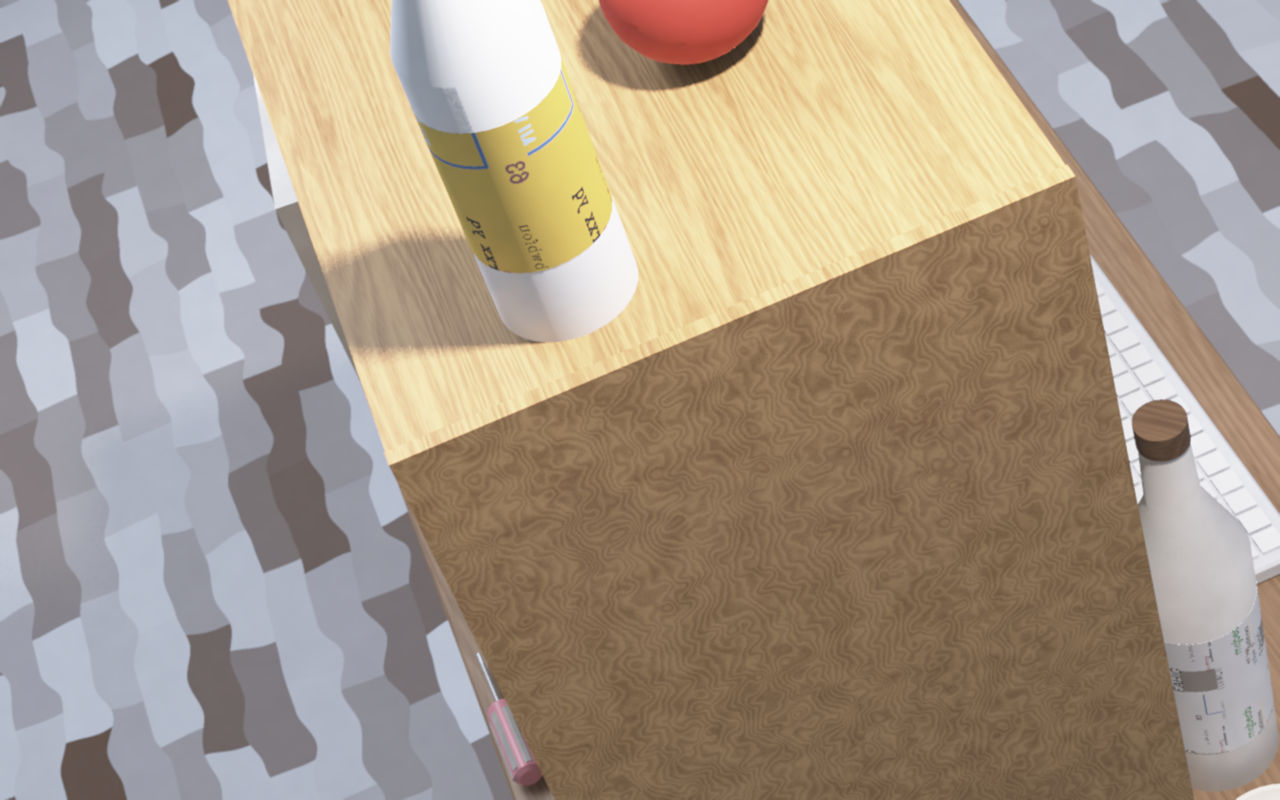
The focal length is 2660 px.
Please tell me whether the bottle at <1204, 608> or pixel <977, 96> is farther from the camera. bottle at <1204, 608>
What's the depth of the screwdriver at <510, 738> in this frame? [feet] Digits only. 5.8
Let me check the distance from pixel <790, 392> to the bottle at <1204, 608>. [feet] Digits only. 1.6
